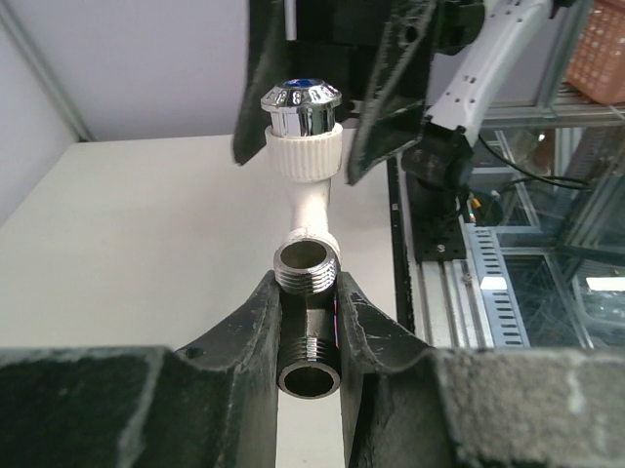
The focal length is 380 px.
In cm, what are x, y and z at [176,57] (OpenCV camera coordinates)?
(-28.1, -36.0, 76.3)

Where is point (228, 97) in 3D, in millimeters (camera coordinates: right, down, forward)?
(-189, -298, 818)

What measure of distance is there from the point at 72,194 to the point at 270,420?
2.627 feet

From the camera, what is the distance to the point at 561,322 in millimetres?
451

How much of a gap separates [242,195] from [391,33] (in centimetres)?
51.3

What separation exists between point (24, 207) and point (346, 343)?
0.855 m

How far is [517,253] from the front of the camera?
52.5 centimetres

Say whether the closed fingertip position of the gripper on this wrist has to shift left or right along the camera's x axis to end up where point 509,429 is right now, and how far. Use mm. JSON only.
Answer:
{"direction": "right", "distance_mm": 18}

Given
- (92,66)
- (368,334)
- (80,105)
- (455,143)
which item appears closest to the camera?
(368,334)

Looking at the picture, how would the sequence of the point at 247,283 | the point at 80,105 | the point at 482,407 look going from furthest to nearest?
the point at 80,105 > the point at 247,283 > the point at 482,407

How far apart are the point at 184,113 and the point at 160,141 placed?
0.085 metres

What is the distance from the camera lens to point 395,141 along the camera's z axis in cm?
22.5

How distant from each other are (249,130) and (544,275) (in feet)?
1.498

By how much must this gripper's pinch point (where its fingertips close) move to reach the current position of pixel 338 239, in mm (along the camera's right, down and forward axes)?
(37, -11, 431)

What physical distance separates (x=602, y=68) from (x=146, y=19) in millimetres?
859

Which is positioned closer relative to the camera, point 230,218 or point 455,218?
point 455,218

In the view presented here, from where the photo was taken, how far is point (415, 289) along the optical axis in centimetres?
50.6

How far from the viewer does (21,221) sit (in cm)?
69.7

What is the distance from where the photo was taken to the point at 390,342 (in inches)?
3.16

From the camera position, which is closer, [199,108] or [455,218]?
[455,218]

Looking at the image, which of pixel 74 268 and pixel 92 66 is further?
pixel 92 66

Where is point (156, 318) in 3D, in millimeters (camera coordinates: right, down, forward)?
(-218, 115, 521)

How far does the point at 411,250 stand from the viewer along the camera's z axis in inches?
21.72

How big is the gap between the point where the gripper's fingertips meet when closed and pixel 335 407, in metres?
0.328

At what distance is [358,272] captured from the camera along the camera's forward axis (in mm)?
534

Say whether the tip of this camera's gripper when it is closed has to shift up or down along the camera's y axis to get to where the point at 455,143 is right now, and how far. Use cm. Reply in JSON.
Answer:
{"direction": "up", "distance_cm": 13.1}

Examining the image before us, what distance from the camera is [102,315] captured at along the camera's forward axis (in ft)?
1.751
